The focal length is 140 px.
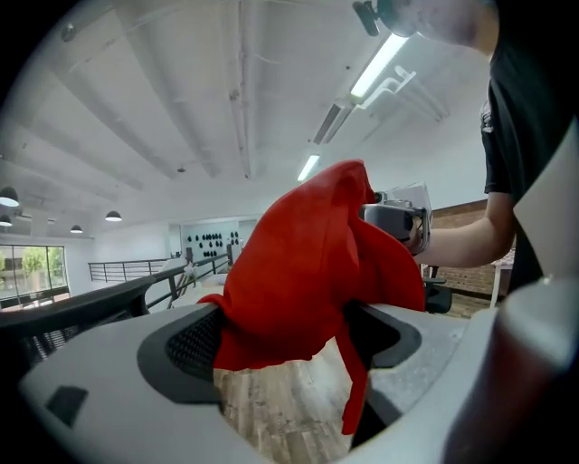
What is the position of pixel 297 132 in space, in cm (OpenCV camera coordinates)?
(17.7, -214.4, 253.8)

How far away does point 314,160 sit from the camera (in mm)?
2766

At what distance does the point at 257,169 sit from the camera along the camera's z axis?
3940 mm

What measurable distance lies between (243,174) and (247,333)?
187.67 inches

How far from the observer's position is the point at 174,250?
4.193m

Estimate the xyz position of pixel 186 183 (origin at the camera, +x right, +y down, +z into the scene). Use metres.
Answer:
(-3.414, -1.673, 3.831)

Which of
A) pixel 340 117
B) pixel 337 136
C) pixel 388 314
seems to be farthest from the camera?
pixel 337 136

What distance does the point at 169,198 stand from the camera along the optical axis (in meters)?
3.728

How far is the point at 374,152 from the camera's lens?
2.439 metres

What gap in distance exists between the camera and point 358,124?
1.719 metres

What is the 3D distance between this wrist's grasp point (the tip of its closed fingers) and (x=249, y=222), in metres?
4.721

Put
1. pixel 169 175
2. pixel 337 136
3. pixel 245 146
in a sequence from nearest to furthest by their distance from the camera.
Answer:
pixel 337 136 < pixel 245 146 < pixel 169 175

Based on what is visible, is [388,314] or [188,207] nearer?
[388,314]

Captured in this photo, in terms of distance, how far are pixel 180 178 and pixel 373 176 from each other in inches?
218.49

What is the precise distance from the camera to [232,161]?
3.402 meters

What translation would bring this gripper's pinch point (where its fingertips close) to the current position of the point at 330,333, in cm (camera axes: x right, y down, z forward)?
(2.8, 3.3, -0.9)

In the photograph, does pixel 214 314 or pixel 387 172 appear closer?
pixel 214 314

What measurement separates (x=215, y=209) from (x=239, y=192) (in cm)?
95.7

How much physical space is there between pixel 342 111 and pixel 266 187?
3319 millimetres

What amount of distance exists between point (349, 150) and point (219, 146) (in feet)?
9.689

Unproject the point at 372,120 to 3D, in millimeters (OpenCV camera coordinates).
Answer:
(1295, -1763, 1576)

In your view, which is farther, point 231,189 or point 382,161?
point 231,189

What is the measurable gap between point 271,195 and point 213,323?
4587mm

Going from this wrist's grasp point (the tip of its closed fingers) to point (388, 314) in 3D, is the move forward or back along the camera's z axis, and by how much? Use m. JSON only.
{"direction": "back", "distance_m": 0.039}

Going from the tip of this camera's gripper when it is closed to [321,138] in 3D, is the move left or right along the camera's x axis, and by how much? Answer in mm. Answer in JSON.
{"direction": "right", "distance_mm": 541}

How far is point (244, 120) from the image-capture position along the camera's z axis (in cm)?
197.4

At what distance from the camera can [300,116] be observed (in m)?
2.099
